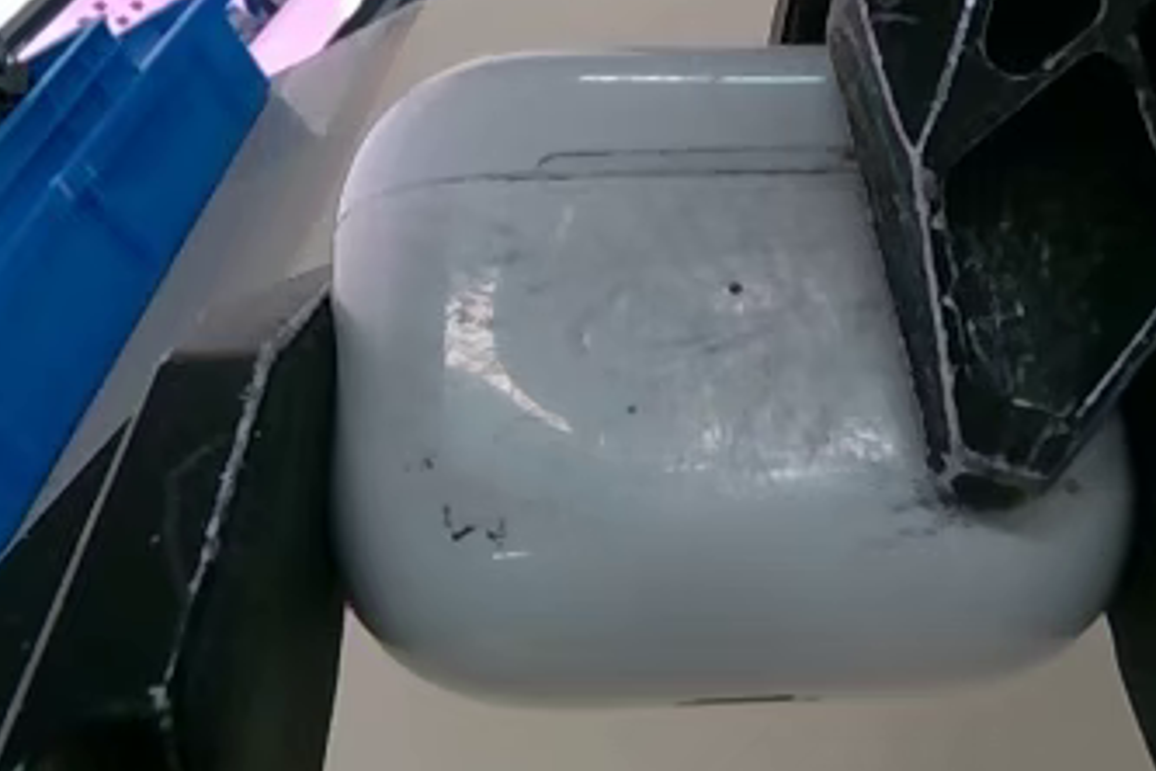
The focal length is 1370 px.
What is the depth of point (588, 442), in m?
0.078
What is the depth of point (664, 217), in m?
0.085
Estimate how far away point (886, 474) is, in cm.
7.7
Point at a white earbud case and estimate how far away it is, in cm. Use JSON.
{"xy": [640, 418], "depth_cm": 7.9}
